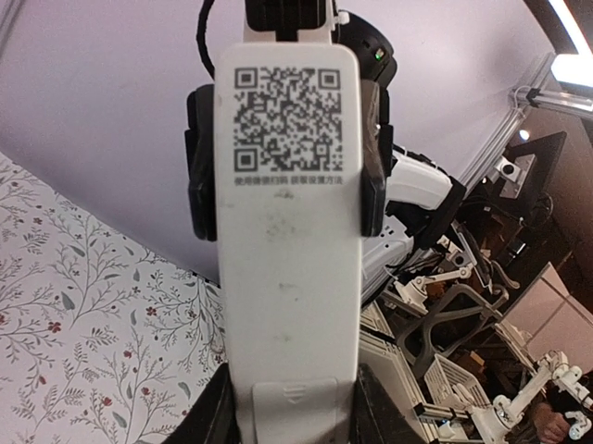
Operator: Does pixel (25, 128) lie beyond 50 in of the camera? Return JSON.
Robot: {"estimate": false}
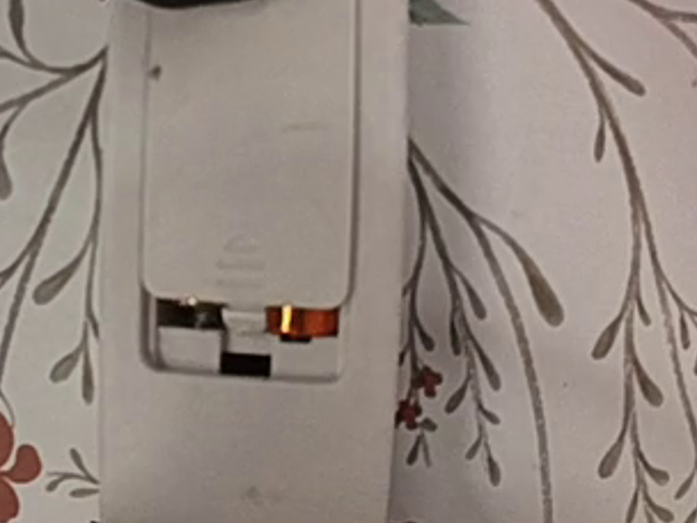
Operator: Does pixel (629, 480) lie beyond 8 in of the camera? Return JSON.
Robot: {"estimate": false}
